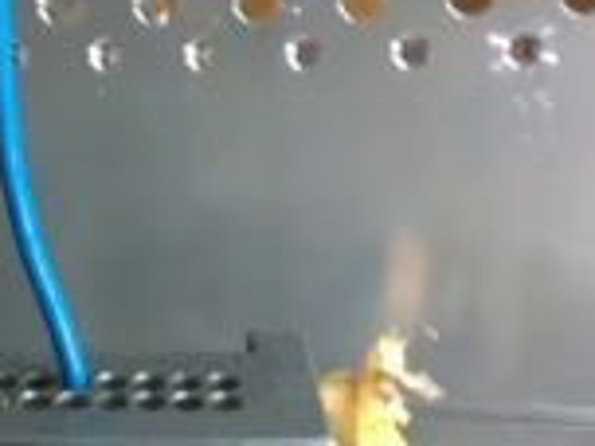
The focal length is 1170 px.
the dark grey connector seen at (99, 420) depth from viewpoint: 4.5 inches
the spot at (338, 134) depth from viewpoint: 9.4 inches
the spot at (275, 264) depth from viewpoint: 9.5 inches
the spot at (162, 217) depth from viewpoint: 9.5 inches
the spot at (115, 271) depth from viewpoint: 9.6 inches
